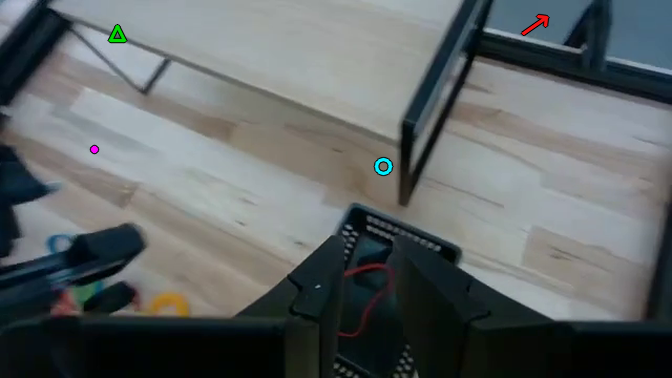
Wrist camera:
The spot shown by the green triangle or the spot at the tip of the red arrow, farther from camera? spot at the tip of the red arrow
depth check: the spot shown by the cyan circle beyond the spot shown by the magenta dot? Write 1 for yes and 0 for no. 0
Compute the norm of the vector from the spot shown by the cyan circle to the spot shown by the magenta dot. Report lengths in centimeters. 39.8
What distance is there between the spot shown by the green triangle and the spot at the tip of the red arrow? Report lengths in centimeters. 50.9
